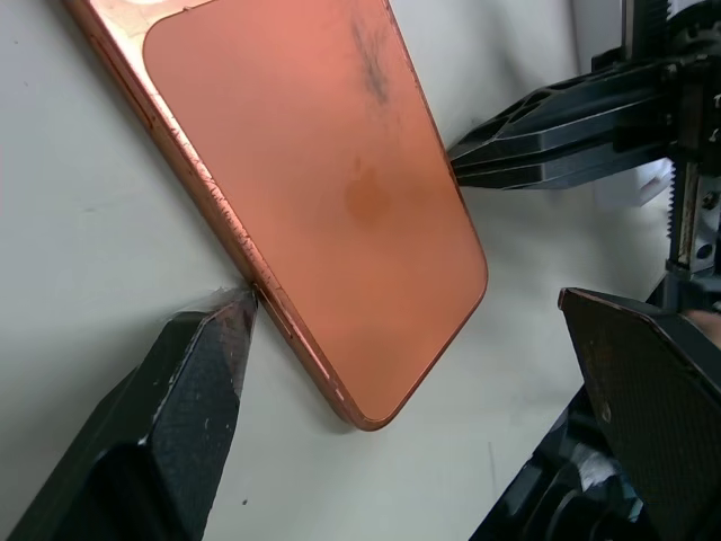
The depth gap between the surface at (130, 218) and the farther surface at (635, 102) is 48 millimeters.
The distance between the camera and the surface at (134, 21) comes out to 74 millimeters.
The estimated depth of the surface at (309, 397) from the camera is 108 millimeters.
The surface at (388, 334) is at a depth of 115 millimeters.
The range from the camera to the surface at (368, 326) is 111 millimeters.
The range from the camera to the surface at (371, 73) is 108 millimeters.
